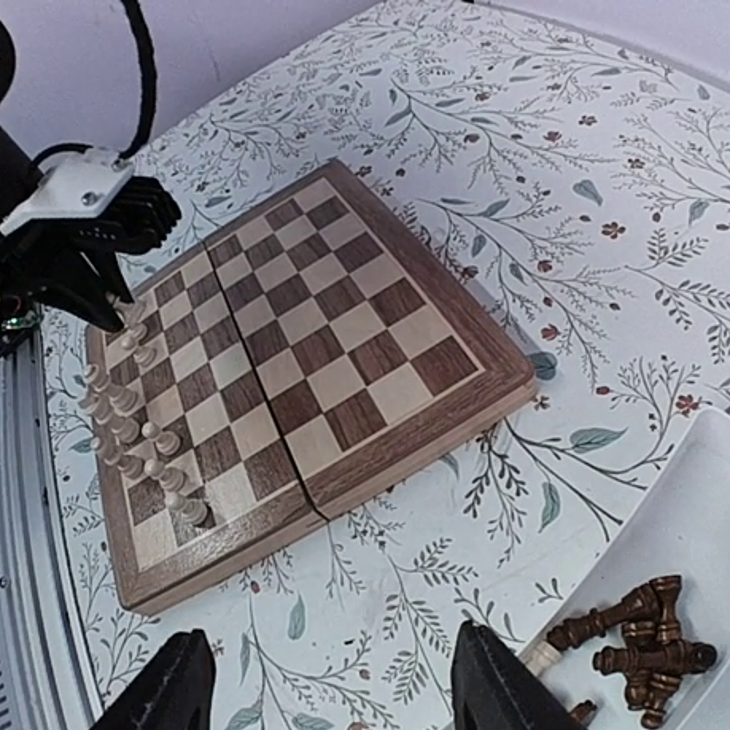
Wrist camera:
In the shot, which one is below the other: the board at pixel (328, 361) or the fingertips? The fingertips
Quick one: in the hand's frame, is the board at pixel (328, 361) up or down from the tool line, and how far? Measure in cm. 4.8 cm down
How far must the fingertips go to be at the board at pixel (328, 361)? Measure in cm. About 25.6 cm
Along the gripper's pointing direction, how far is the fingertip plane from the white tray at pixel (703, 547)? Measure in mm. About 96 mm
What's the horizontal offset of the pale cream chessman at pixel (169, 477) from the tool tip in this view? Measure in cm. 9.7 cm left
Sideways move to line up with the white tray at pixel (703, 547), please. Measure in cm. 18.9 cm right
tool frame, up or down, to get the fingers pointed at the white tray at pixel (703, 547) Down
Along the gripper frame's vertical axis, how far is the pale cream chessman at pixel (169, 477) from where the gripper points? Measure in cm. 11.0 cm down
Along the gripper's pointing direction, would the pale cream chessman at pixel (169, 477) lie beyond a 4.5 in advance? Yes
